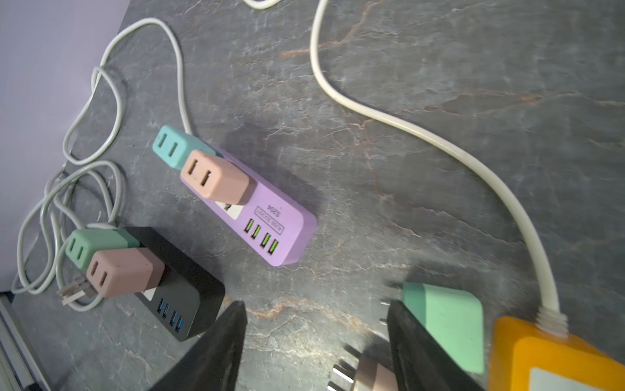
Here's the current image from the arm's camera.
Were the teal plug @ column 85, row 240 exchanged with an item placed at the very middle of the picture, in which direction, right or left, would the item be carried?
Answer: Left.
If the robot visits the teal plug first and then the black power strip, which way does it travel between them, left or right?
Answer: Right.
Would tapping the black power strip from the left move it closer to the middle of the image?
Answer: Yes.
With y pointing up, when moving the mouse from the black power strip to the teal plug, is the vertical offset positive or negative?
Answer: Positive.
